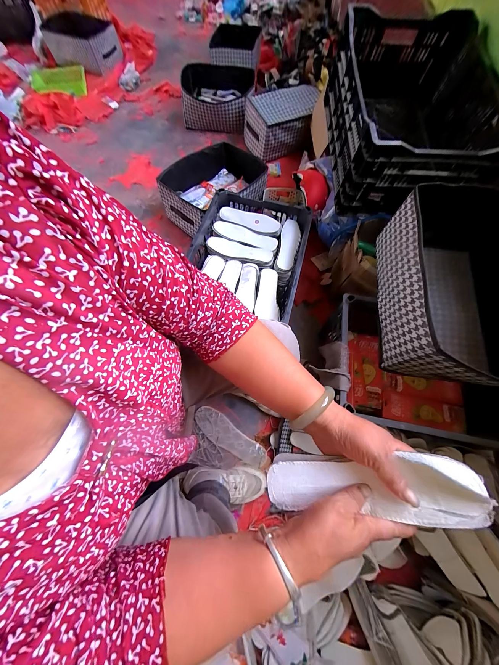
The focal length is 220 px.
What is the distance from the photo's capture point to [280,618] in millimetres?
535

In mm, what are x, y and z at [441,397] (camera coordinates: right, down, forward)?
(616, 208, 717)

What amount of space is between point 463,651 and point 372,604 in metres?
0.185

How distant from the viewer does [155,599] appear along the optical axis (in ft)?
0.685

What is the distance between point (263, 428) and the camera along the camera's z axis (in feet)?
2.462

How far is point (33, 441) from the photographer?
0.164m

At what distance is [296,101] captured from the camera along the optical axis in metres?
1.196

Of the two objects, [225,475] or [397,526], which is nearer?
[397,526]

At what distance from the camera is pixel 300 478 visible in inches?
11.12

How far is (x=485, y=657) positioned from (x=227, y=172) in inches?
72.25

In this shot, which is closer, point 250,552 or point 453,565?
point 250,552

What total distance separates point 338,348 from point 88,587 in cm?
57.8

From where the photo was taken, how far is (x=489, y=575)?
524 mm

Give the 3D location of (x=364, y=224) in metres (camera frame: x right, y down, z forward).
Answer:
(0.397, -0.374, 0.773)

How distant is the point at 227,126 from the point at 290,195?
0.871m

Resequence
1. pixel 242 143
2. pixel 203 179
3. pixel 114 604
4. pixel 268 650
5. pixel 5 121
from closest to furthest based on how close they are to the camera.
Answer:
pixel 5 121 < pixel 114 604 < pixel 268 650 < pixel 203 179 < pixel 242 143

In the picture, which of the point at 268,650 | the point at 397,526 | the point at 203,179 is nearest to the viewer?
the point at 397,526

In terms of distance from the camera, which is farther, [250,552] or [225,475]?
[225,475]

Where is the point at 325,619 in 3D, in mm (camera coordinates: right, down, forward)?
(193, 723, 564)

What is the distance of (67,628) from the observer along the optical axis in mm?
181

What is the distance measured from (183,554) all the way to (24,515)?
0.171 m

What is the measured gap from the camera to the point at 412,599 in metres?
0.578

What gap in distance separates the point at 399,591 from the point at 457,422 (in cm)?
48.4
